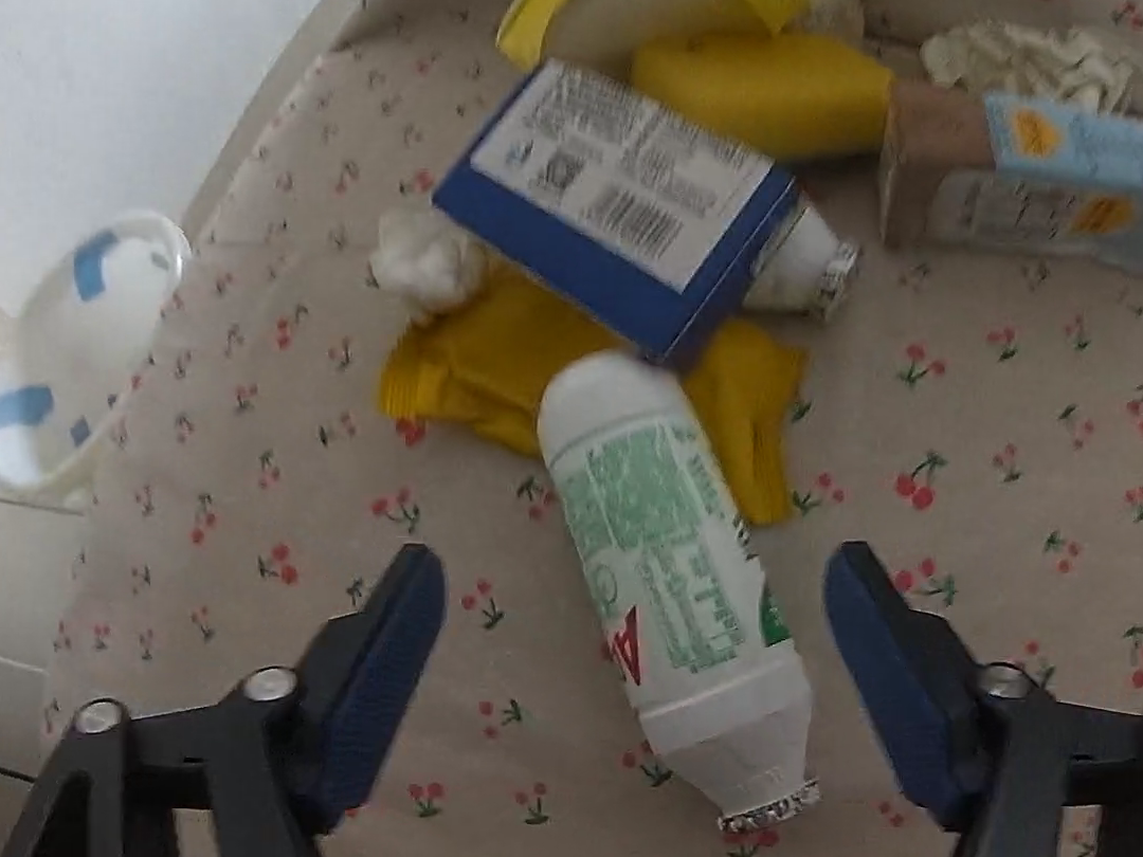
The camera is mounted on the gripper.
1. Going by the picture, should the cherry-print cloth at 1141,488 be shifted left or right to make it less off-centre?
Left
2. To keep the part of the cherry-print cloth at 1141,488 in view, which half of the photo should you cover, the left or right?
Left
